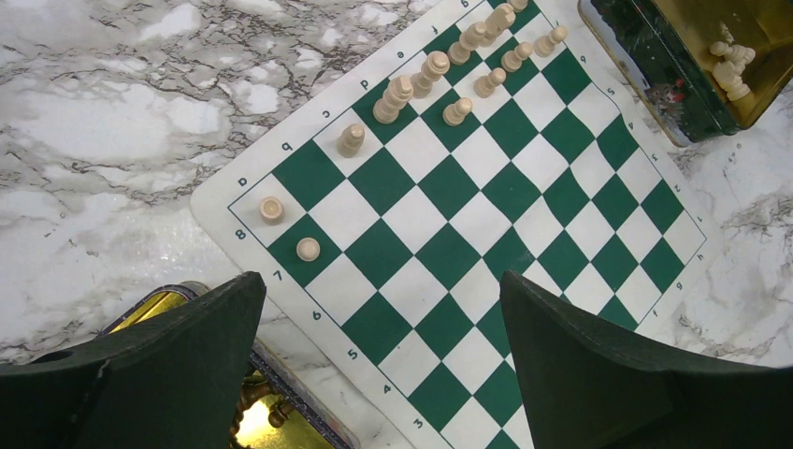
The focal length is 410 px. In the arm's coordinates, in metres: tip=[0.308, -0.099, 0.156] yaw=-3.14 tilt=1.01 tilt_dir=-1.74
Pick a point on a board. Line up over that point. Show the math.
Board: pixel (538, 191)
Spot straight below the gripper: (336, 278)
Gap right in the image ≈ 0.162 m
Gap up in the image ≈ 0.069 m
Image right, in the arm's axes = (cos(yaw), sin(yaw)) = (cos(-3.14), sin(-3.14)) = (-1.000, -0.002)
Image up, in the arm's axes = (-sin(yaw), cos(yaw)) = (0.002, -1.000)
Move = gap right × image right + gap up × image up = 0.162 × (-1.000, -0.002) + 0.069 × (0.002, -1.000) = (-0.162, -0.069) m
Goal = tip + move = (0.308, -0.099) + (-0.162, -0.069) = (0.146, -0.168) m
Distance to move = √((-0.162)² + (-0.069)²) = 0.176 m
Lined up to begin with (within 0.02 m)? 0.176 ≥ 0.02, so no
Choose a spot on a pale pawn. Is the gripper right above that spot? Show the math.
Pale pawn: pixel (491, 79)
Spot straight below the gripper: (336, 278)
Gap right in the image ≈ 0.109 m
Gap up in the image ≈ 0.145 m
Image right, in the arm's axes = (cos(yaw), sin(yaw)) = (cos(-3.14), sin(-3.14)) = (-1.000, -0.002)
Image up, in the arm's axes = (-sin(yaw), cos(yaw)) = (0.002, -1.000)
Move = gap right × image right + gap up × image up = 0.109 × (-1.000, -0.002) + 0.145 × (0.002, -1.000) = (-0.109, -0.145) m
Goal = tip + move = (0.308, -0.099) + (-0.109, -0.145) = (0.199, -0.244) m
Distance to move = √((-0.109)² + (-0.145)²) = 0.181 m
Lined up (within 0.02 m)? 0.181 ≥ 0.02, so no
